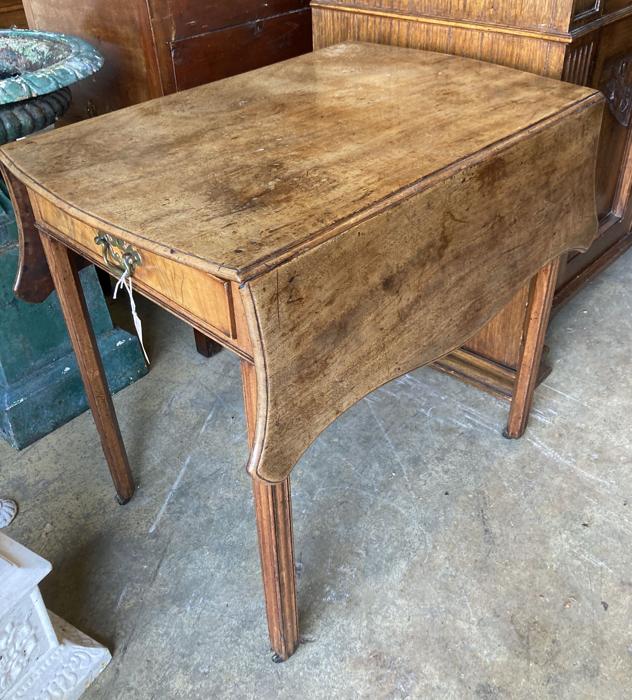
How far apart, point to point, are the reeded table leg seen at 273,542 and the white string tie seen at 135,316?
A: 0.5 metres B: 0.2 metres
A
